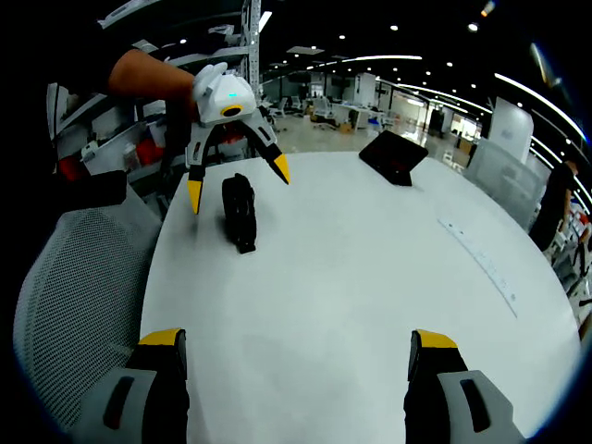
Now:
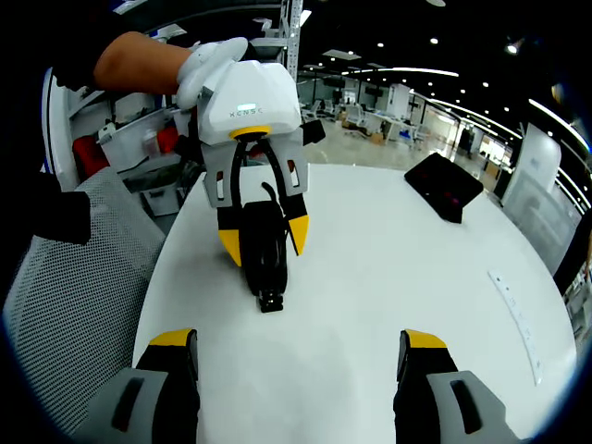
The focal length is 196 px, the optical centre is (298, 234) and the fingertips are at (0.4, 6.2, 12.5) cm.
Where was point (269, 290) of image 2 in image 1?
[246, 241]
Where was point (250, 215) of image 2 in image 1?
[229, 184]
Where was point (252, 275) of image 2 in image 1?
[232, 225]
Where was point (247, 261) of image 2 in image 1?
[229, 215]
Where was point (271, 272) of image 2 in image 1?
[244, 220]
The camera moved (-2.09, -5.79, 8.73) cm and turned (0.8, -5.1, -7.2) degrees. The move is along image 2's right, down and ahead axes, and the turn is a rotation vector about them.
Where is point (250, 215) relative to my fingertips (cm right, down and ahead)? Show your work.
In image 1: (229, 184)
Lens distortion: too large to triangulate
Depth by eye ≈ 18.5 cm
Right of the camera ≈ -4.7 cm
Down from the camera ≈ -1.8 cm
From the fingertips = (right, down, depth) − fingertips = (-4.7, -1.8, 18.5) − (0.4, 6.2, 12.5) = (-5.1, -8.0, 6.0) cm
Between the fingers? no
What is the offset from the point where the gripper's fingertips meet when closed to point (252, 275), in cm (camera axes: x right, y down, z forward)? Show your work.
In image 1: (232, 225)
Lens distortion: small
Without the rotation = (232, 225) rotated by (-0.8, 5.1, 7.2) degrees = (252, 221)
Shift in y = 221 − 275 = -54 px
Pixels from centre = 221 − 234 = -13 px
Depth = (focal length × move down − pixels from centre × move ahead) / shift = (196 × (-5.79) − (-13) × 8.73) / (-54) = (-1134.84 − (-113.49)) / (-54) = -1021.35 / (-54) = 18.9 cm
Right of the camera ≈ -4.7 cm
Down from the camera ≈ 4.0 cm
From the fingertips = (right, down, depth) − fingertips = (-4.7, 4.0, 18.9) − (0.4, 6.2, 12.5) = (-5.1, -2.2, 6.4) cm
Between the fingers? no
